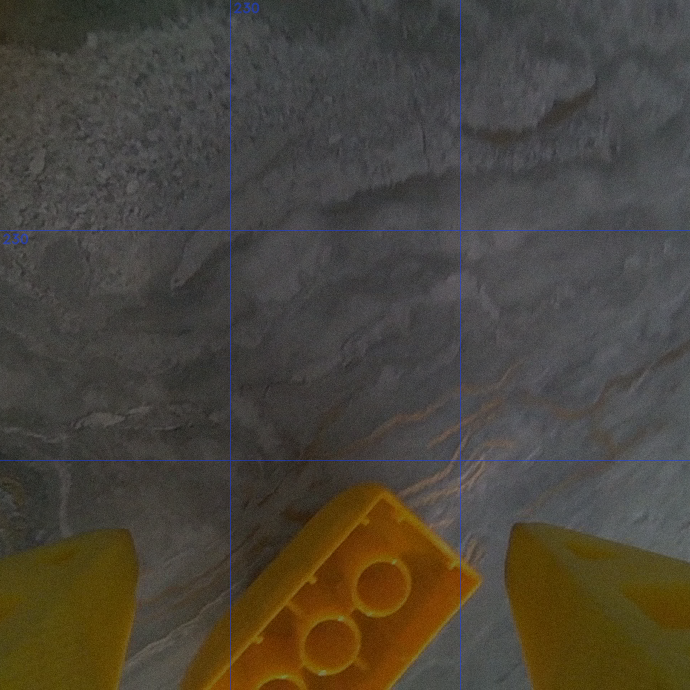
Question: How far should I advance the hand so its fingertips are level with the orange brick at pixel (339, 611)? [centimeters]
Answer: 1.4

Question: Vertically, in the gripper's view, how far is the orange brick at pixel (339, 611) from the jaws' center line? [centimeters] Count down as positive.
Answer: 3.0

